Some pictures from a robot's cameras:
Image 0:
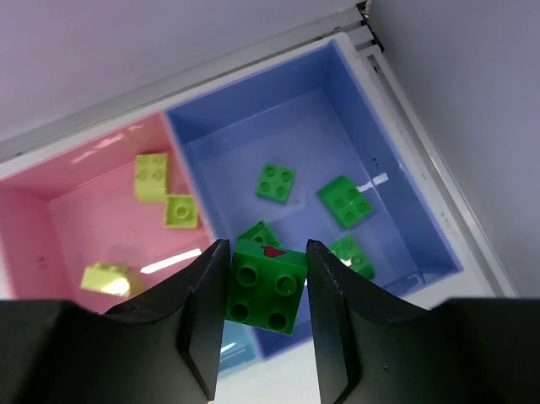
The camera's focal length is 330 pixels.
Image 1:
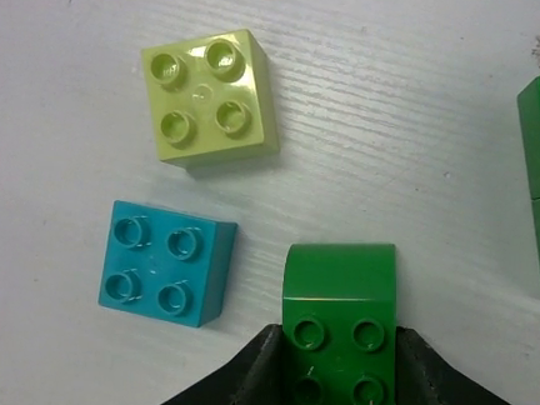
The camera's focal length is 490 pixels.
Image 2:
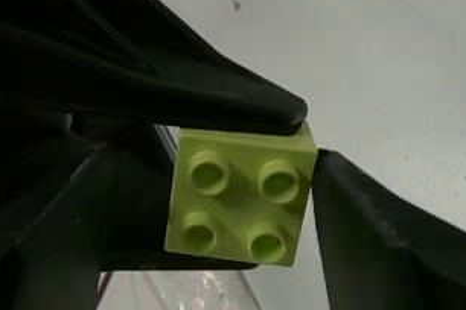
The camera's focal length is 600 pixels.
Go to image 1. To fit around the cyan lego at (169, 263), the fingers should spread 0.035 meters.
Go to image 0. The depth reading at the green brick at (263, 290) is 0.131 meters.
